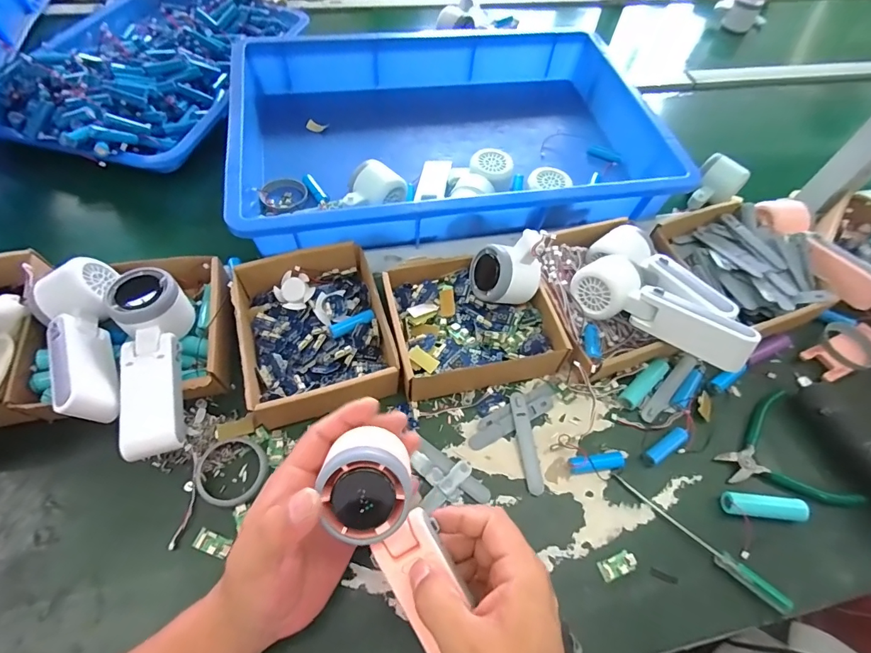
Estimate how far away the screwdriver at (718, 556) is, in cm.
37.0
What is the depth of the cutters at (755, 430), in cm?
41.0
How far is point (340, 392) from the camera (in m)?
0.416
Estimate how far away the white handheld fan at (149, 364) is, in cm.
37.3
